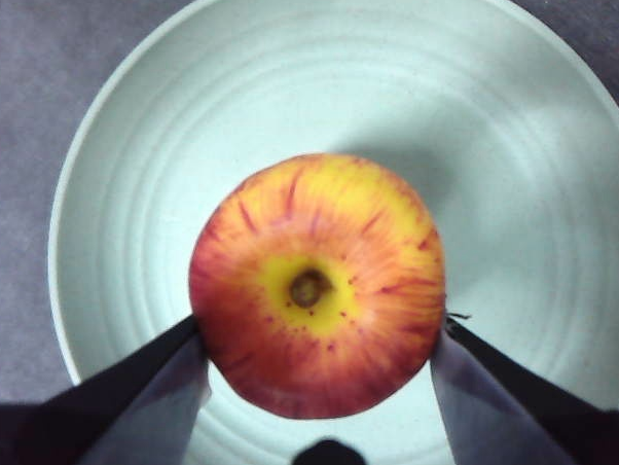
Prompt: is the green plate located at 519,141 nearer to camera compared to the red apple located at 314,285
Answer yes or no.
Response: No.

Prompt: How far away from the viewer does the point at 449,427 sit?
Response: 11.2 centimetres.

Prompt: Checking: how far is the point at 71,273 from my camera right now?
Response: 16.6 centimetres.

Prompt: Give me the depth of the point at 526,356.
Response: 15.9 centimetres.

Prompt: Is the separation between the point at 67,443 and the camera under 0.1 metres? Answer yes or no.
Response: Yes.

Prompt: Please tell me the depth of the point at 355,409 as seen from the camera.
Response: 10.7 centimetres.

